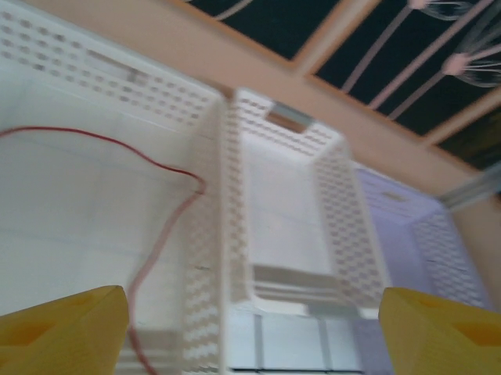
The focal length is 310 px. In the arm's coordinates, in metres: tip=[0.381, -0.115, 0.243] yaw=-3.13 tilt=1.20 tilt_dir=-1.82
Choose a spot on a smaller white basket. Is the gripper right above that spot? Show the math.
Smaller white basket: at (301, 245)
Spot straight below the gripper: below the image
Gap right in the image: about 0.230 m
Gap up in the image: about 0.180 m
Image right, in the arm's axes = (cos(yaw), sin(yaw)) = (cos(-3.13), sin(-3.13)) = (-1.000, -0.012)
Image up, in the arm's axes = (-sin(yaw), cos(yaw)) = (0.012, -1.000)
Move = gap right * image right + gap up * image up = 0.230 * (-1.000, -0.012) + 0.180 * (0.012, -1.000) = (-0.228, -0.183) m
Goal = tip + move = (0.381, -0.115) + (-0.228, -0.183) = (0.153, -0.298) m
Length of the move = sqrt((-0.228)^2 + (-0.183)^2) = 0.292 m
Lined up (within 0.02 m)? 0.292 >= 0.02, so no
